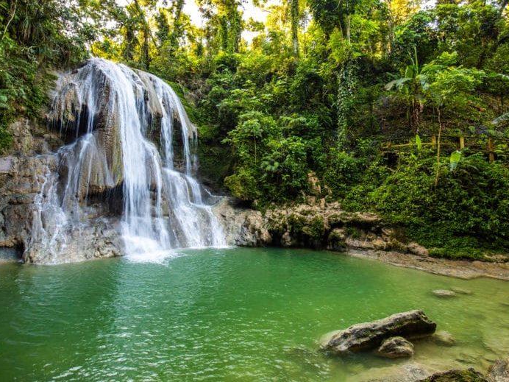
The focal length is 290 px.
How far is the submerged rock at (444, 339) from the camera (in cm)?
477.7
